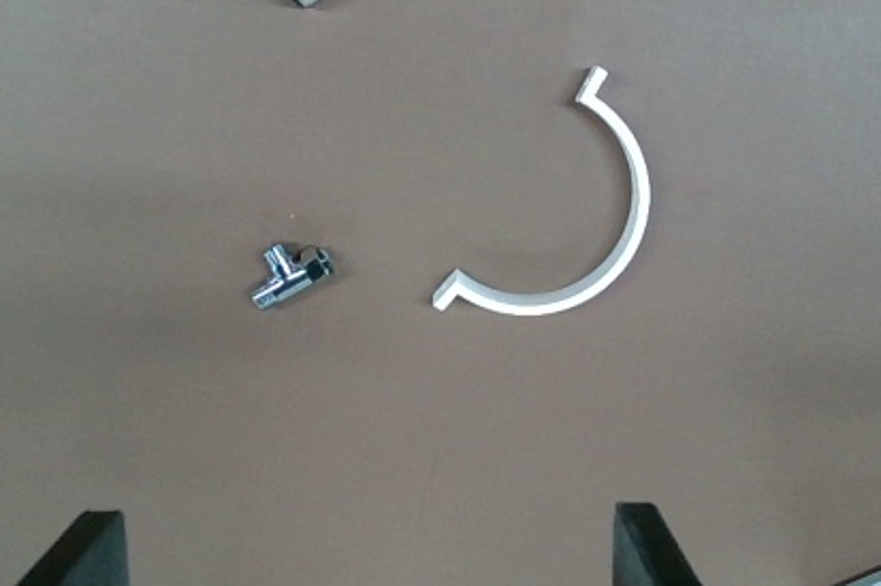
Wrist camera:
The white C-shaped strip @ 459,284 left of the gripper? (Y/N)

N

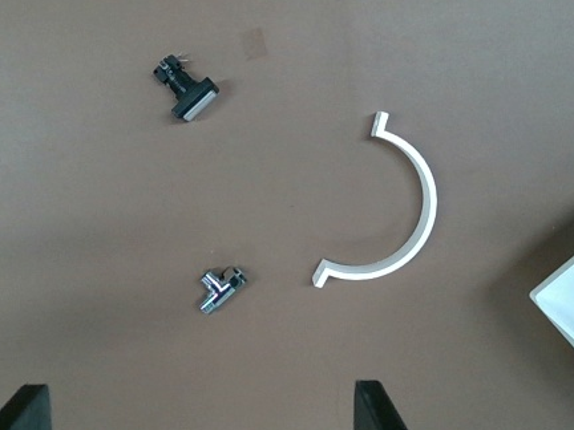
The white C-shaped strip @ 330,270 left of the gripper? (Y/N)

N

